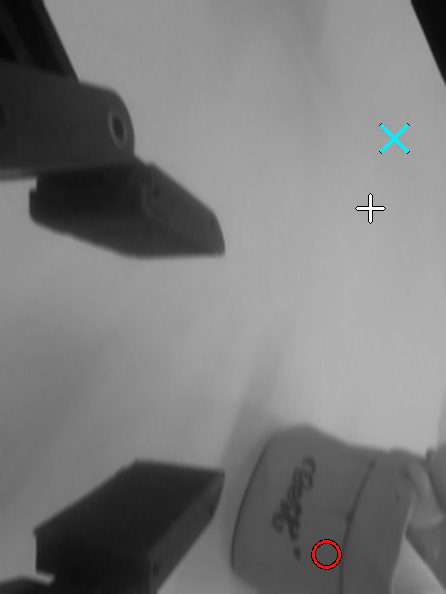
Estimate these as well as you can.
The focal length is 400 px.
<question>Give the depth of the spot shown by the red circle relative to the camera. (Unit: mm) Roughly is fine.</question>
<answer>141 millimetres.</answer>
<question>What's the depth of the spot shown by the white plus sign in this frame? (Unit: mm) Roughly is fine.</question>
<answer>The depth is 321 millimetres.</answer>
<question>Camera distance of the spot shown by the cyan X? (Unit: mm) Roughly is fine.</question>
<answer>Maybe 375 millimetres.</answer>
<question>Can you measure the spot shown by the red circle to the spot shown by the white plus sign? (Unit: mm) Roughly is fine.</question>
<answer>The distance is about 255 millimetres.</answer>
